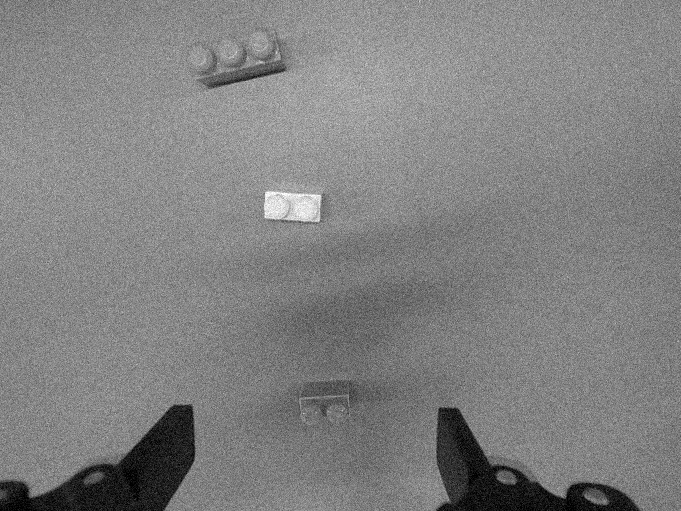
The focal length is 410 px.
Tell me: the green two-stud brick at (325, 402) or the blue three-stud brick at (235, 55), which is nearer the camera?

the blue three-stud brick

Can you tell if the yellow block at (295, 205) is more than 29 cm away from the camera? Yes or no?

yes

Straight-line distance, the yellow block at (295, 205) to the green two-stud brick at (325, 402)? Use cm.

roughly 24.7 cm

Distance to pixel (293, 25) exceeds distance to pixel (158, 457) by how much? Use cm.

roughly 32.8 cm

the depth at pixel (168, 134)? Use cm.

roughly 47.6 cm

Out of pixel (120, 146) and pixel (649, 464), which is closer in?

pixel (120, 146)

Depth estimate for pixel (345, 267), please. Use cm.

roughly 51.4 cm

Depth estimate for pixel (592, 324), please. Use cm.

roughly 53.4 cm

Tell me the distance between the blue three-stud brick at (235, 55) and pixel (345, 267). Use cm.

roughly 26.2 cm

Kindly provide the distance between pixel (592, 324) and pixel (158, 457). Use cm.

roughly 56.1 cm

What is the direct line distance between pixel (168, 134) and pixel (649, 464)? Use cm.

roughly 78.5 cm

